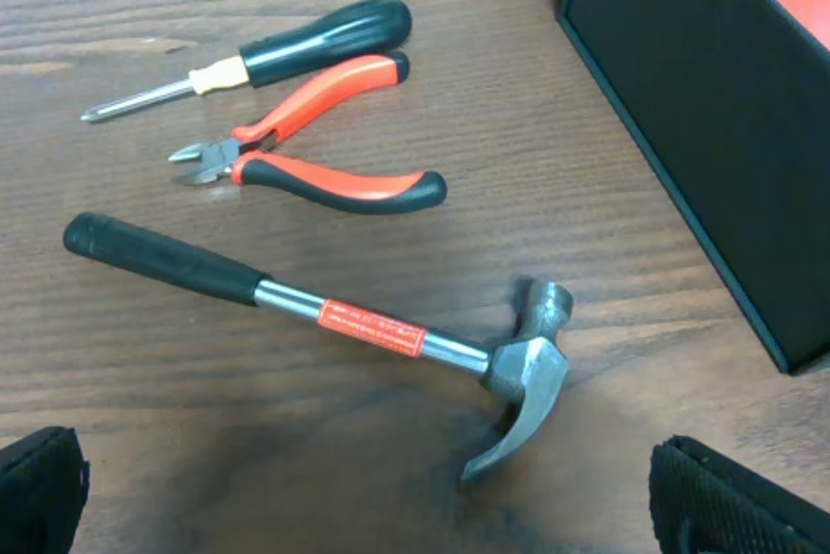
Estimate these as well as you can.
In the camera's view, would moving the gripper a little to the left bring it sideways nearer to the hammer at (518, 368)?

No.

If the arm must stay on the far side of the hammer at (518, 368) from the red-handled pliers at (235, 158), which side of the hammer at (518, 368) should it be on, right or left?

Right.

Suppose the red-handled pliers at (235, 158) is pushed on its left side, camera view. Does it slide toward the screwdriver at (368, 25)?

Yes.

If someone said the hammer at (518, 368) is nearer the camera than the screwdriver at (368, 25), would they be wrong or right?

Right.

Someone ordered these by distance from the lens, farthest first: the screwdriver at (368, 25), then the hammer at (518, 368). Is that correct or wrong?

Correct.

